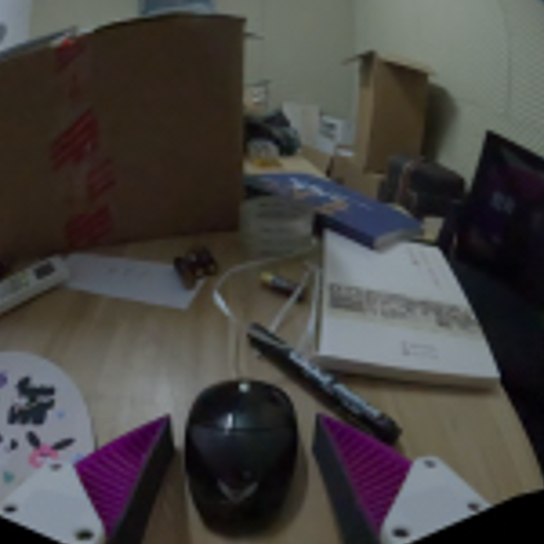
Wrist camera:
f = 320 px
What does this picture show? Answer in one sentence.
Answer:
A gripper with purple ridged pads reaches towards a black computer mouse on a cluttered wooden desk with books, a marker pen, batteries and cardboard boxes.
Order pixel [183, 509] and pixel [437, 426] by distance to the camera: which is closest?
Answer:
pixel [183, 509]
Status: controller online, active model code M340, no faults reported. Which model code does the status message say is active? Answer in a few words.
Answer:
Model code M340
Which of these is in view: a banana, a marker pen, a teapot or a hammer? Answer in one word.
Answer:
Marker
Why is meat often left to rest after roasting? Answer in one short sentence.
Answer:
Resting helps the meat keep its juices when it is cut.
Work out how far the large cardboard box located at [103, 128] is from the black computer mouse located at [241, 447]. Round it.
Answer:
38 centimeters
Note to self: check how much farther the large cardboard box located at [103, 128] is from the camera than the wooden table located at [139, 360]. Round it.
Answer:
8 centimeters
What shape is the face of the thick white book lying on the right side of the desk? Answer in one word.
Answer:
Rectangular
